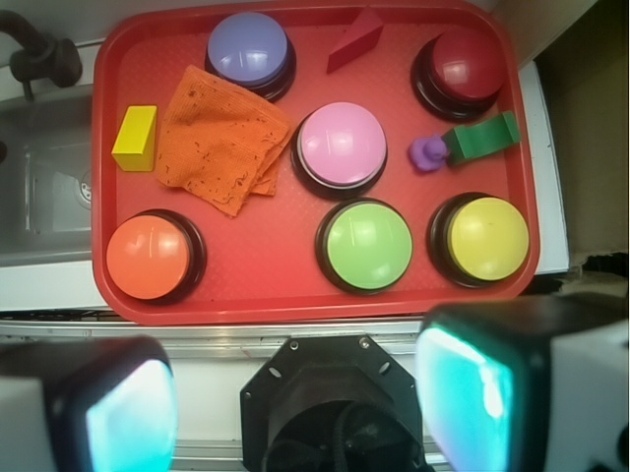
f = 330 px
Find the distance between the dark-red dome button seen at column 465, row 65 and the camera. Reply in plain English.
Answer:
About 10.9 inches.
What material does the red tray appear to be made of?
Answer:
The red tray appears to be made of plastic.
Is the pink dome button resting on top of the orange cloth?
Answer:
No, the pink button sits beside the cloth.
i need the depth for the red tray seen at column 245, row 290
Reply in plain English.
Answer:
Maybe 11.7 inches.
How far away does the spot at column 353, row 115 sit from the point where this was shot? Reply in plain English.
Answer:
I'd estimate 10.9 inches.
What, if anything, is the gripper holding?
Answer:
Nothing
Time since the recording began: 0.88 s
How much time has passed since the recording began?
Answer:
0.88 s
